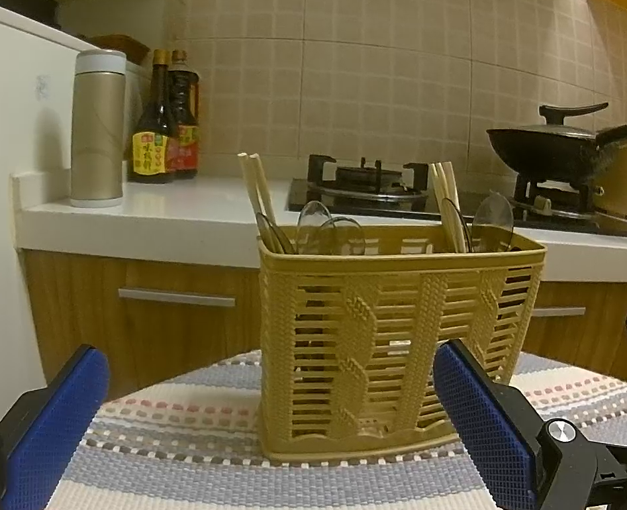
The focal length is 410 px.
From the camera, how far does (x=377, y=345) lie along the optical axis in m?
0.23

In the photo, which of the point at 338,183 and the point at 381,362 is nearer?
the point at 381,362

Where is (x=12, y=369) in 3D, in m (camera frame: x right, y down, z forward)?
(-0.387, 0.158, 0.411)

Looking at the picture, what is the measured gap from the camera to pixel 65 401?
75 mm

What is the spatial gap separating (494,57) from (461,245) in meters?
0.93

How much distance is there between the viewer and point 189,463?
23.7 centimetres

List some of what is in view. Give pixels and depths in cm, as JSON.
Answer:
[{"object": "utensil basket", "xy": [395, 345], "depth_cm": 22.7}]

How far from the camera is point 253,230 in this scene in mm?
426

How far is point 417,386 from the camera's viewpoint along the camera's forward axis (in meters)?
0.24

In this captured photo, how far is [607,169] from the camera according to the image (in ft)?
2.20

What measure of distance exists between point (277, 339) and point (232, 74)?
88.4 cm

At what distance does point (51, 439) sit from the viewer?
0.219 ft

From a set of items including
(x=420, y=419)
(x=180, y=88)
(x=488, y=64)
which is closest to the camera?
(x=420, y=419)

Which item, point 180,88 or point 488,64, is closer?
point 180,88

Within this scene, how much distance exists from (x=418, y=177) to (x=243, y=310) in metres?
0.45

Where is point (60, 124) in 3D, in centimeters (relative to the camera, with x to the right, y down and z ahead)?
(-37.1, -19.0, 49.4)

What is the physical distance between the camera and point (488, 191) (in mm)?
1029

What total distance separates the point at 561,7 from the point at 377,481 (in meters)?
1.31
